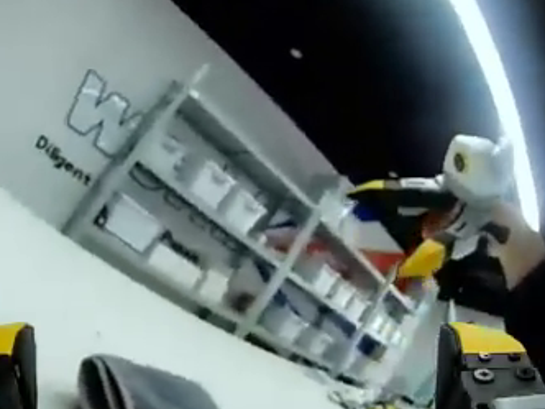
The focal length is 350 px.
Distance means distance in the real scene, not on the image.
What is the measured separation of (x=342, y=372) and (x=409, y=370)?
8.418 ft

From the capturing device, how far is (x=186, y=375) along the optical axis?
1.865 feet

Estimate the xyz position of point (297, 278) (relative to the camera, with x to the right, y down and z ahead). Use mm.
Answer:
(230, 647, 3013)

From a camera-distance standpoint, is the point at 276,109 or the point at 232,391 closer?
the point at 232,391

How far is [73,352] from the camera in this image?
35.8 centimetres

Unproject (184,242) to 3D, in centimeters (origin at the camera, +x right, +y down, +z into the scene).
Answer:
(-76.7, 33.9, 299.4)

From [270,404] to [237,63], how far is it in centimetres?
300.2

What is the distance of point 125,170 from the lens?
2.001 metres

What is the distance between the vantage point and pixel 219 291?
284.0 cm

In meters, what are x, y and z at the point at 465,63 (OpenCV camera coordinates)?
(1.390, -0.943, 2.034)

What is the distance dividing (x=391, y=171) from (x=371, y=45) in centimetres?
154.1

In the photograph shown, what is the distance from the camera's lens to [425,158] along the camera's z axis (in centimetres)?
307.1

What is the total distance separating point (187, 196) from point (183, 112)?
0.777 metres

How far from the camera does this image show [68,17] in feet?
6.766

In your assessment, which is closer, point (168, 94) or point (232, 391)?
point (232, 391)

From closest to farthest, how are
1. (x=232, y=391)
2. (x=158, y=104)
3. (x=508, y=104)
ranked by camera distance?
(x=232, y=391), (x=508, y=104), (x=158, y=104)

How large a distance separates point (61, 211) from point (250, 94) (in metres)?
2.002

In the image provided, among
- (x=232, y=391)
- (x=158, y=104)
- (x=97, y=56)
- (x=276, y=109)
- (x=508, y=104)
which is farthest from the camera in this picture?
(x=276, y=109)

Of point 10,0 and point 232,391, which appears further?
point 10,0

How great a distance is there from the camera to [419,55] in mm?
2179

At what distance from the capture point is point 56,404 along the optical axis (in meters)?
0.235

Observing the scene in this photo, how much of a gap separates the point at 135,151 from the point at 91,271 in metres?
1.373

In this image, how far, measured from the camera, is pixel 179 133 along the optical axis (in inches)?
109.32
